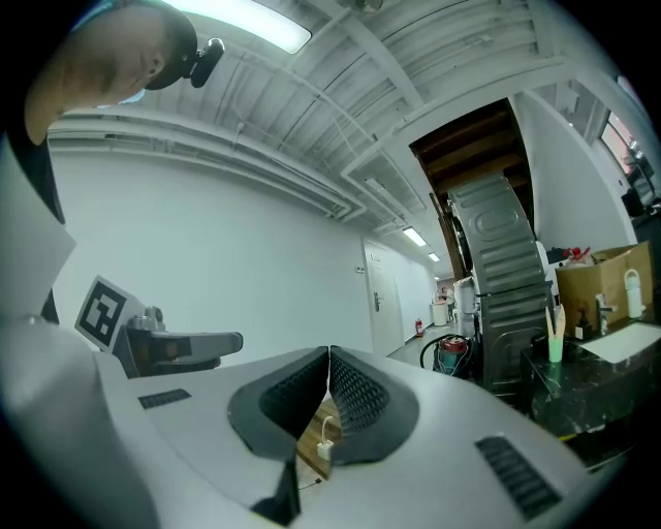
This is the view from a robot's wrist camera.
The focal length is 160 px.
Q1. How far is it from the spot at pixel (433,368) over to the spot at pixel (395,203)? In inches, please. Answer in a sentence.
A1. The distance from the spot at pixel (433,368) to the spot at pixel (395,203) is 85.1in.

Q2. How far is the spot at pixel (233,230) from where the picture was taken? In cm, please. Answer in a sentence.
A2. Along the camera's viewing axis, the spot at pixel (233,230) is 129.7cm out.

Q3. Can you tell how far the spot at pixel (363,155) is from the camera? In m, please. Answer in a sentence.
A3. The range from the camera to the spot at pixel (363,155) is 1.298m.

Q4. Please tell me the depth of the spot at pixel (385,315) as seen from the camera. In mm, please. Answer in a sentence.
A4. The spot at pixel (385,315) appears at a camera distance of 2541mm.

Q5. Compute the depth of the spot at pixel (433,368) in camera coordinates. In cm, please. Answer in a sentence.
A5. The z-distance from the camera to the spot at pixel (433,368) is 134.8cm.

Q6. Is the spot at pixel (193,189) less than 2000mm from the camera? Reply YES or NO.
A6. YES

